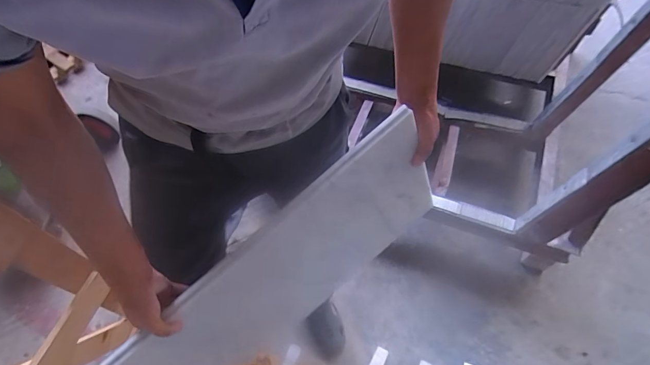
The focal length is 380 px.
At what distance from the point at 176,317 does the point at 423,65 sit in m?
0.53

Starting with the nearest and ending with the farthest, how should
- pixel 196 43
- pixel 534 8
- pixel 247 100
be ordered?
pixel 196 43 → pixel 247 100 → pixel 534 8

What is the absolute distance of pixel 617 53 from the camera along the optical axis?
1150 mm

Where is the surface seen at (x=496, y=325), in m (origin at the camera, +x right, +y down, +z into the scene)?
(0.550, 0.465, 1.254)

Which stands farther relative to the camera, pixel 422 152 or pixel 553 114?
pixel 553 114

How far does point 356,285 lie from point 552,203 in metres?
0.64

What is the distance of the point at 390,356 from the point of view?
1199 mm

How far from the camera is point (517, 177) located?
4.948 feet

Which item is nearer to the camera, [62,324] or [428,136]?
[428,136]

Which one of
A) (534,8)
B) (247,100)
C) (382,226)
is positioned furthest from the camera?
(534,8)

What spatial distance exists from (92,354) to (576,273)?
1.54 m

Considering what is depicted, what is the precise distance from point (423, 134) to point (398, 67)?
0.12 meters

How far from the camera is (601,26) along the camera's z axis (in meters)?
1.59

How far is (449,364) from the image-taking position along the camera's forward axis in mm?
1186

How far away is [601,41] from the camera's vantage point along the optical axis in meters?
1.59

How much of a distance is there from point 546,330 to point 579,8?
1070 mm

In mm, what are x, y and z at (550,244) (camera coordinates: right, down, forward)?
(705, 200, 1251)

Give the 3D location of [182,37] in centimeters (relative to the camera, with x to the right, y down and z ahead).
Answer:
(-10.8, -10.9, 28.1)

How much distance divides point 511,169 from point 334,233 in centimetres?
111.9

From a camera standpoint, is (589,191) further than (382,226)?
Yes

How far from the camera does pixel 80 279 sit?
78.4 centimetres

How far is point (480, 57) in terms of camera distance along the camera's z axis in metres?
1.62

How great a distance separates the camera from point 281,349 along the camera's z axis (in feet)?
3.53
